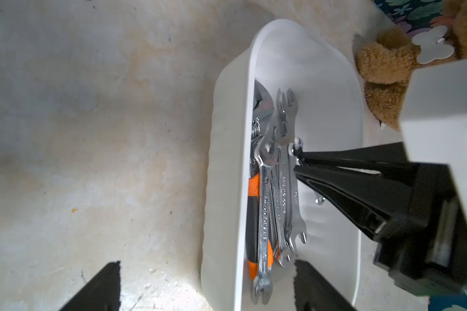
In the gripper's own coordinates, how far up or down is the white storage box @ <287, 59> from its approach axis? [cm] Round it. The up/down move of the end effector in its own frame that lines it up with the white storage box @ <287, 59> is 7 centimeters up.
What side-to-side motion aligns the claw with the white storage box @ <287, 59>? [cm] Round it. 7 centimeters to the right to line up with the white storage box.
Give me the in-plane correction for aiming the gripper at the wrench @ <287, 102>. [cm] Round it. 8 centimeters to the right and 2 centimeters up in the gripper's frame.
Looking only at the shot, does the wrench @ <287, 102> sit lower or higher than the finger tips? The wrench @ <287, 102> is higher in the shot.
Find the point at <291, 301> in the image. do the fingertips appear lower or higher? In the image, the fingertips appear higher than the point at <291, 301>.
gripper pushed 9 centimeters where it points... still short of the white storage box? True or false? true
